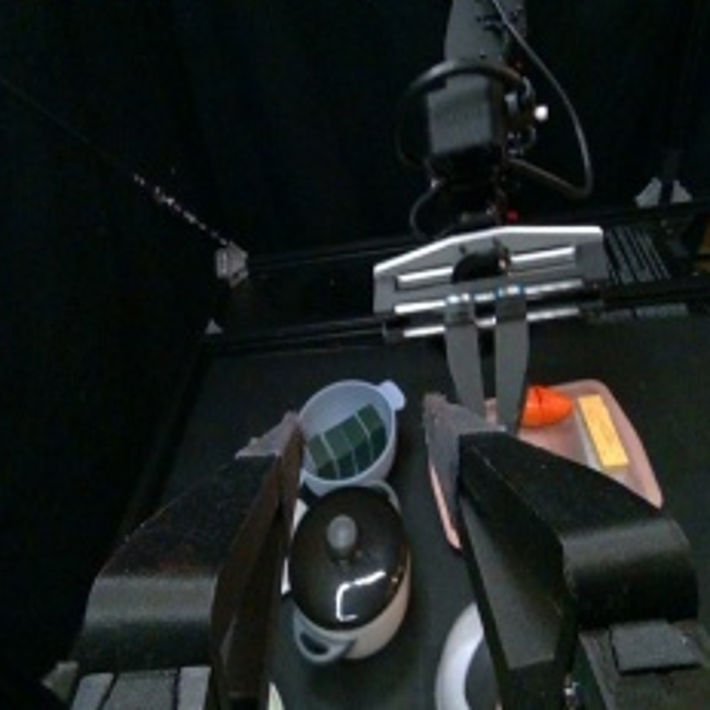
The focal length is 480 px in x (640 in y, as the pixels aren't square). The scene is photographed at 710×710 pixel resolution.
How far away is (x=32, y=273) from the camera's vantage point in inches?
19.09

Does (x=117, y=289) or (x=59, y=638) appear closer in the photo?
(x=59, y=638)

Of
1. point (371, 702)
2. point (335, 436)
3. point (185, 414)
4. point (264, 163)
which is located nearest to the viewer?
point (371, 702)

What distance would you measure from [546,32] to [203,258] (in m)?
0.585

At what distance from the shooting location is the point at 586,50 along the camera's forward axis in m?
0.685

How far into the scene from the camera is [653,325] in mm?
617

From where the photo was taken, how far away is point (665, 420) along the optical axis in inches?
20.96

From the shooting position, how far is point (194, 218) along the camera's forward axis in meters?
0.772

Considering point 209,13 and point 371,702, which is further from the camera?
point 209,13

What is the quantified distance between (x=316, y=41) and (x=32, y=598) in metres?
0.649

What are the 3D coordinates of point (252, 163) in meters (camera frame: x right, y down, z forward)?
(-0.176, -0.246, 0.821)

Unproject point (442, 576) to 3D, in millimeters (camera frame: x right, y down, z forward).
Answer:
(86, 164, 471)

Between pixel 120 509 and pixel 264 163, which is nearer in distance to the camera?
pixel 120 509

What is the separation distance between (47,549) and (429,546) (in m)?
0.388

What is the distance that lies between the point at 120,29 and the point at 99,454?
0.419 m

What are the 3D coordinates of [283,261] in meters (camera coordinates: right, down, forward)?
(-0.130, -0.127, 0.868)

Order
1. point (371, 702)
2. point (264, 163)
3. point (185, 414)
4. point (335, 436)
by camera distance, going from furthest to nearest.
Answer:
point (264, 163) > point (185, 414) > point (335, 436) > point (371, 702)

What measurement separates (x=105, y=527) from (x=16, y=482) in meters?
0.122

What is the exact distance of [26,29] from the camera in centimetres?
49.3

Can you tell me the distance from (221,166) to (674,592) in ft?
2.789

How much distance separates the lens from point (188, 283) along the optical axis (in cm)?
75.2

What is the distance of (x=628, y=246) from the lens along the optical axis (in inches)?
28.41

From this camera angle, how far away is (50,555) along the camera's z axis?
0.483 meters
